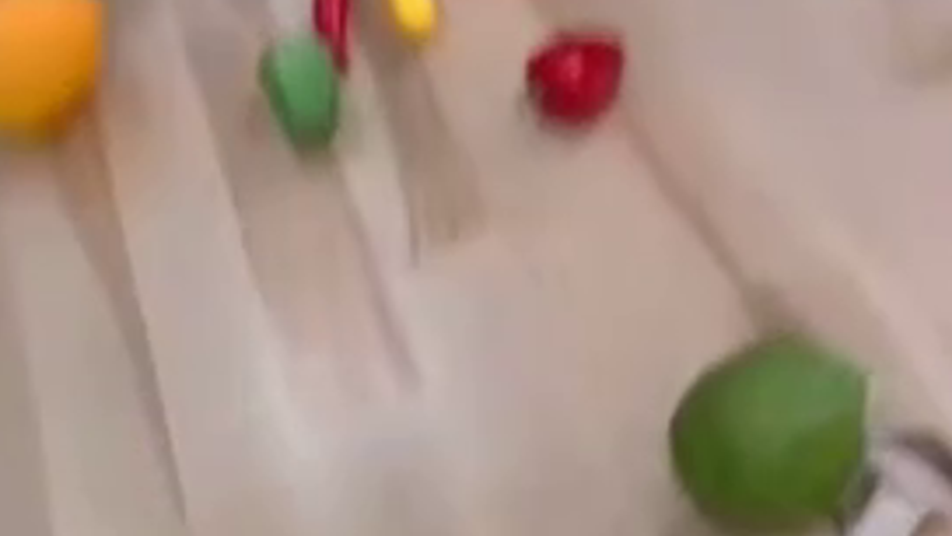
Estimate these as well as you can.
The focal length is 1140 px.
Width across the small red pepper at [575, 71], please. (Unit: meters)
0.032
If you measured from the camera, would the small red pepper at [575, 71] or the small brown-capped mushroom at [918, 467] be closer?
small brown-capped mushroom
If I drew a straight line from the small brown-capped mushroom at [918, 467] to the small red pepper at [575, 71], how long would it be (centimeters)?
18.2
